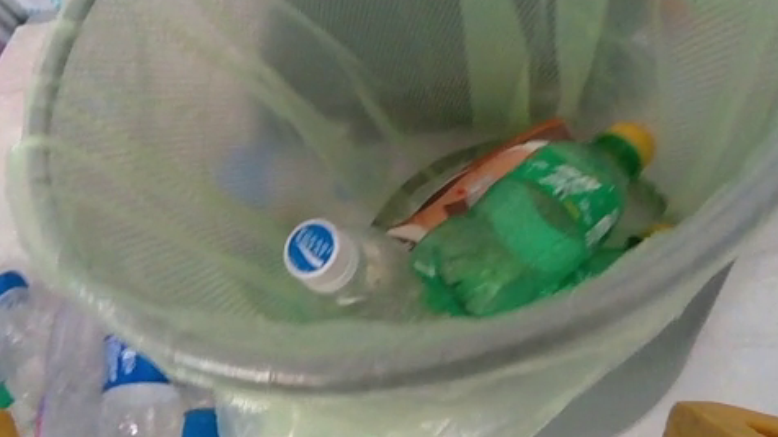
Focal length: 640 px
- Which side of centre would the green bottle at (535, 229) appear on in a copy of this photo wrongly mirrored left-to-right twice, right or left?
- right
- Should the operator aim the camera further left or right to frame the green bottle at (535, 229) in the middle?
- right
